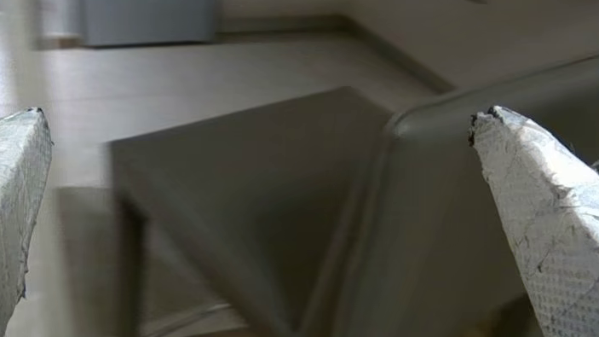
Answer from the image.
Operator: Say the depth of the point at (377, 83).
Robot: 236.2 cm.
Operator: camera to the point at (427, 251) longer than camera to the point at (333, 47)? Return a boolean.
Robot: False
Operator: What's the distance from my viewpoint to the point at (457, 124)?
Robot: 33.1 cm.
